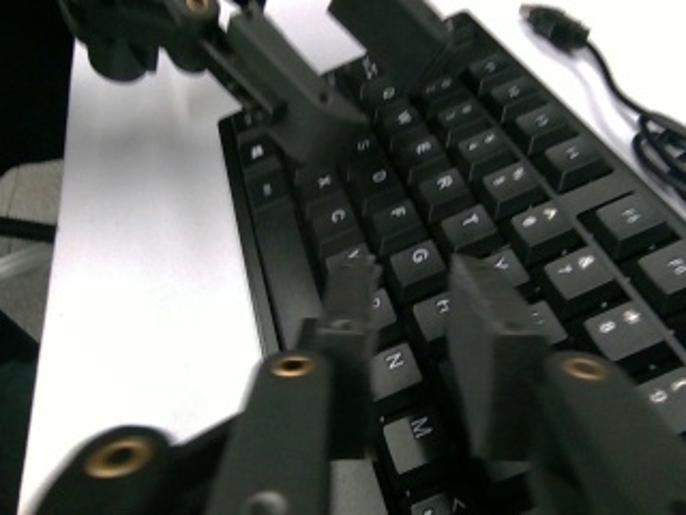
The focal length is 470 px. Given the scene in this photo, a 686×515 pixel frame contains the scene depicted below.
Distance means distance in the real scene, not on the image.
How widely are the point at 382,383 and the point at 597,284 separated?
0.206ft

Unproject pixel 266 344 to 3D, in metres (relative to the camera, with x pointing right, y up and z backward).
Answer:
(-0.024, -0.027, -0.147)

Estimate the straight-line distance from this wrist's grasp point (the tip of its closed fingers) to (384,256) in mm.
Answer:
38

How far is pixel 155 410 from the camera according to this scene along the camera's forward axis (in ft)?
0.524

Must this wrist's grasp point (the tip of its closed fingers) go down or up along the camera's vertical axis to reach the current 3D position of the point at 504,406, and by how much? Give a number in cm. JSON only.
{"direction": "down", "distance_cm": 1.7}

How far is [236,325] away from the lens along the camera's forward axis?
0.558ft

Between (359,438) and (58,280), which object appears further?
(58,280)

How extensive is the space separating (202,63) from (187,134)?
125mm

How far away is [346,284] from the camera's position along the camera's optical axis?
0.090 m

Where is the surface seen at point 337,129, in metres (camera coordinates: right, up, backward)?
(-0.001, 0.034, -0.126)

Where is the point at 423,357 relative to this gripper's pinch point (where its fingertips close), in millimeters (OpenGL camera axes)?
(8, -21, -17)

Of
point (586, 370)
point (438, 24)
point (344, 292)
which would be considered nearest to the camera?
point (586, 370)

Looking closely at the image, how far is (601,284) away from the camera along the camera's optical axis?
4.73 inches

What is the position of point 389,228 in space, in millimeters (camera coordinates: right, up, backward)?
(15, 9, -152)

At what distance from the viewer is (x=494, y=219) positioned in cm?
14.7

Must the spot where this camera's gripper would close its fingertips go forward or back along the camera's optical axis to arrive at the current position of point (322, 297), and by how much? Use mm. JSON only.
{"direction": "forward", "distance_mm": 37}

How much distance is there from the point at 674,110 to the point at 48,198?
1.594m

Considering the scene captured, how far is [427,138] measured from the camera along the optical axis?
0.170 m

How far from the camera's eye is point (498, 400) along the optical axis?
72 mm

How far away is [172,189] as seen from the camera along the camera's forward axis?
0.736 ft

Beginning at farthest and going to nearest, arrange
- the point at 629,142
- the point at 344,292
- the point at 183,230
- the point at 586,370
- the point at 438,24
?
the point at 183,230, the point at 629,142, the point at 438,24, the point at 344,292, the point at 586,370

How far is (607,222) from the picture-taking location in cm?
12.9

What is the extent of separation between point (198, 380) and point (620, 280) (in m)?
0.136

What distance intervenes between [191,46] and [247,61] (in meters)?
0.015

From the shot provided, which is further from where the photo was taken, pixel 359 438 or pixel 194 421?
pixel 194 421

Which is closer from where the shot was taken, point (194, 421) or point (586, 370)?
point (586, 370)

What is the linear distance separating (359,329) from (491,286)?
0.029m
